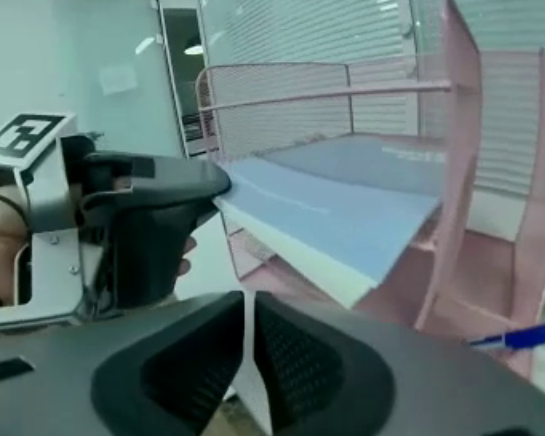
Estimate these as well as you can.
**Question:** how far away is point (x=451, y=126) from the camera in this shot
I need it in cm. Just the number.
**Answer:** 8.4

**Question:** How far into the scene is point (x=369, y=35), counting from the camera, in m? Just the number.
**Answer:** 0.523

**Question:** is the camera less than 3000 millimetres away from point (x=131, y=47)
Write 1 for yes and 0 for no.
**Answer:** 1

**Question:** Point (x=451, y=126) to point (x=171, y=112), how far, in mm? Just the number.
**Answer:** 2258

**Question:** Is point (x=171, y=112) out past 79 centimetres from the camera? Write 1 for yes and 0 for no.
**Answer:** 1

